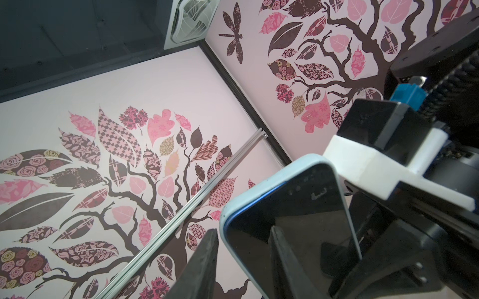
gripper advance needed to reach the phone seen at <298, 220> (cm) ... 0.8
gripper lateral delta to the phone seen at <298, 220> (cm) ... right: 3.4
